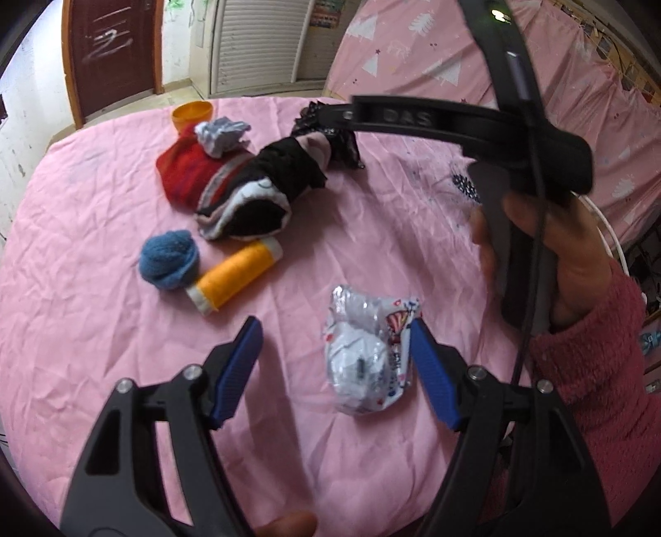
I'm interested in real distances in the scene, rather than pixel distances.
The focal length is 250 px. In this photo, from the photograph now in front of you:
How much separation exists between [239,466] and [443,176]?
0.303m

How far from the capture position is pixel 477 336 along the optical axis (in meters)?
0.149

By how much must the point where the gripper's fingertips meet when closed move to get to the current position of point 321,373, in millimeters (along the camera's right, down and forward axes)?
(-6, 22, -11)

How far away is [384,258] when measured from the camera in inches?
6.69

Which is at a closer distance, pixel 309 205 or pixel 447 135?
pixel 447 135

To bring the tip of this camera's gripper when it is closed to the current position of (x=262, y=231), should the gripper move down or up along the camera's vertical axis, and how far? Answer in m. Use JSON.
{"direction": "up", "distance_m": 0.051}

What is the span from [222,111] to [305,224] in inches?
6.72

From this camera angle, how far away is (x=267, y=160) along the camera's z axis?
132 millimetres

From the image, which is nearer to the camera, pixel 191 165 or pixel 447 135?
pixel 447 135

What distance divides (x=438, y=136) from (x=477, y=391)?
100 millimetres

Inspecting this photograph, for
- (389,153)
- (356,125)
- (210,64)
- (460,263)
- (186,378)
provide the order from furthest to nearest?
1. (210,64)
2. (389,153)
3. (460,263)
4. (356,125)
5. (186,378)

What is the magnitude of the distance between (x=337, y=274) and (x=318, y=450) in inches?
3.94

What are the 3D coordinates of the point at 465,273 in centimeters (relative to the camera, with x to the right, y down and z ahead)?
(10.3, 0.9, 18.1)

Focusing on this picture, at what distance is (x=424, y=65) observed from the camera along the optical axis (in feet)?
3.303

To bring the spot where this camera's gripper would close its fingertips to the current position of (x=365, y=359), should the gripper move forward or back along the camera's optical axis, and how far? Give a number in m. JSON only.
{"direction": "back", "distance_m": 0.031}

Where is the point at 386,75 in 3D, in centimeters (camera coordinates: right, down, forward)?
(29.9, -107.2, 116.7)

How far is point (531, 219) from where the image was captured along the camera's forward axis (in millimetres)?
91

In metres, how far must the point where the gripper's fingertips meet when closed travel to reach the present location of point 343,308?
0.024

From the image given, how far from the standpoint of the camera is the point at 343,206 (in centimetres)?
18.6

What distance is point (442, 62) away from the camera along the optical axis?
93.6 centimetres

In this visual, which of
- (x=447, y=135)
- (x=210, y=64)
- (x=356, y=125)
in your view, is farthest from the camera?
(x=210, y=64)

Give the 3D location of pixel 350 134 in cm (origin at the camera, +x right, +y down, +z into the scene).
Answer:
(1.4, -10.6, 19.5)

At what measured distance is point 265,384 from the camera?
0.358 feet

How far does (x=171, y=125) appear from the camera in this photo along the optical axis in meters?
0.187

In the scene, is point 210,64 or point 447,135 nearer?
point 447,135

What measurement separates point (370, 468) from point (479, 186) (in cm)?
16.4

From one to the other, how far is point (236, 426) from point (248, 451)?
1.4cm
